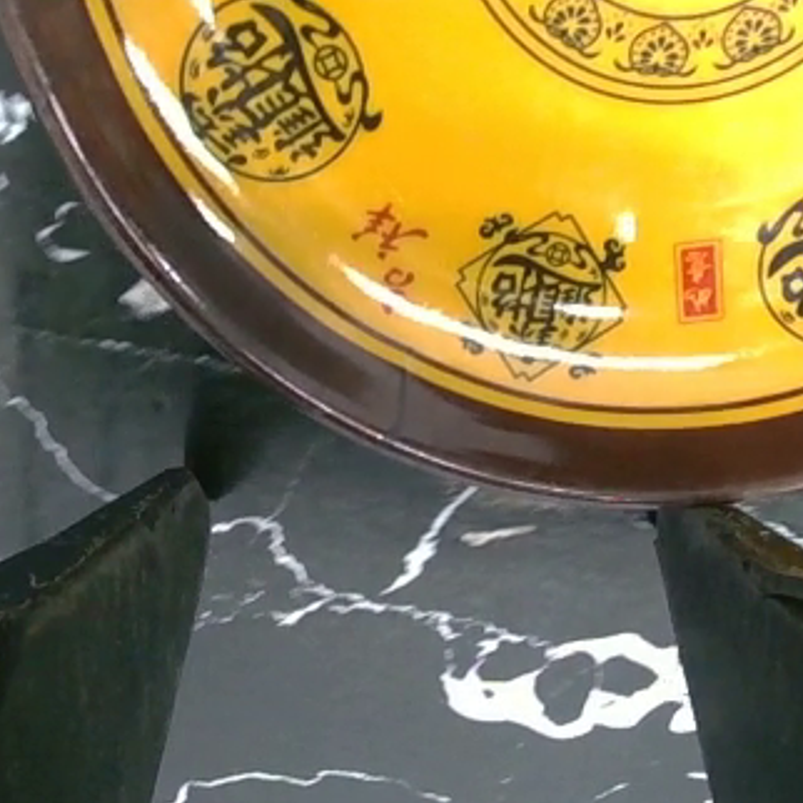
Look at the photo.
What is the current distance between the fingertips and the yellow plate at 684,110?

Around 6.7 centimeters to the yellow plate at 684,110.

